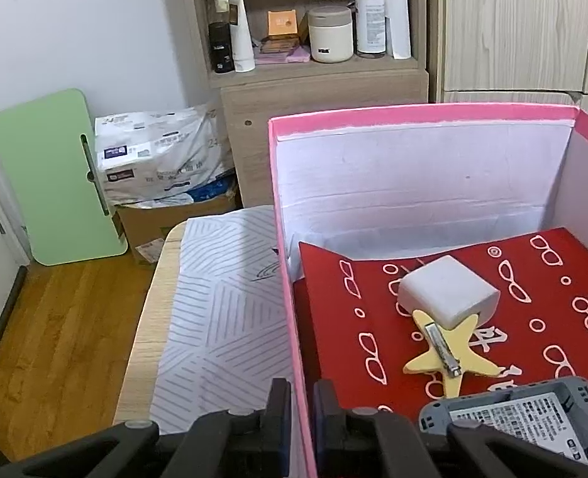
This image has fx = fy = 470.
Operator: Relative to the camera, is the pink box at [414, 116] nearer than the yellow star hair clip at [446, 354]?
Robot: No
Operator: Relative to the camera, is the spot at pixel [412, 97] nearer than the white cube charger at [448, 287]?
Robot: No
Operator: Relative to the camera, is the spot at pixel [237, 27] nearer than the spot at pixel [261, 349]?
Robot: No
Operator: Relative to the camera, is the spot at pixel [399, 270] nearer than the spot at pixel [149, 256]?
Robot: Yes
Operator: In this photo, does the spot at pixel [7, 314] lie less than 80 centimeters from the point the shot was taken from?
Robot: No
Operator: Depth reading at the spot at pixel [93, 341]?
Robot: 120 centimeters
